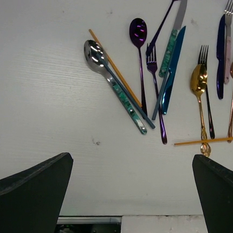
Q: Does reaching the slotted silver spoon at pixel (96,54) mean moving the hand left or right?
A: left
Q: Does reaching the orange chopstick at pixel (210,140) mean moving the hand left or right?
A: right
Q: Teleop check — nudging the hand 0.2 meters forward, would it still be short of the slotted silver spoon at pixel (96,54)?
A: Yes
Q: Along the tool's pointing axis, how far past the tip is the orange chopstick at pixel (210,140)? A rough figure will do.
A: 8 inches from the fingertips.
